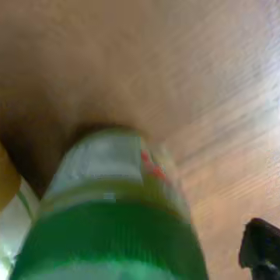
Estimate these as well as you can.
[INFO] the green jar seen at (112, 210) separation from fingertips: 17 millimeters
